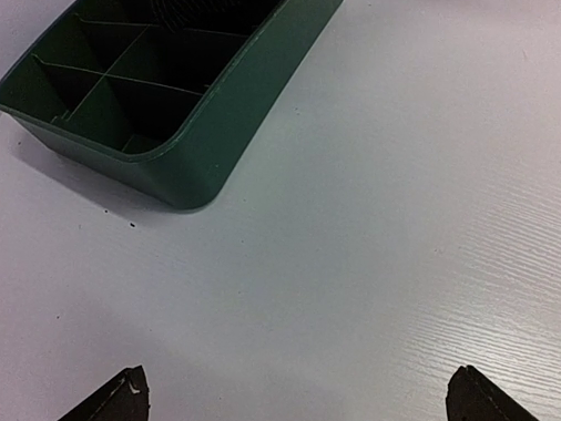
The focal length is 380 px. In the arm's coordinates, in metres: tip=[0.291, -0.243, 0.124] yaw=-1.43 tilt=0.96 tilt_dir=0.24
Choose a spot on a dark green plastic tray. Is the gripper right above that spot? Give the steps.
Dark green plastic tray: pixel (157, 108)
Where the gripper would land: (326, 395)
Error right in the image ≈ -0.118 m
Error up in the image ≈ 0.191 m
Image right, in the arm's axes = (cos(yaw), sin(yaw)) = (cos(-1.43), sin(-1.43)) = (0.140, -0.990)
Image up, in the arm's axes = (-sin(yaw), cos(yaw)) = (0.990, 0.140)
Move = error right * image right + error up * image up = -0.118 * (0.140, -0.990) + 0.191 * (0.990, 0.140) = (0.173, 0.144) m
Goal = tip + move = (0.291, -0.243) + (0.173, 0.144) = (0.464, -0.099) m
Length of the move = sqrt(0.173^2 + 0.144^2) = 0.225 m
Lined up (within 0.02 m)? 0.225 >= 0.02, so no
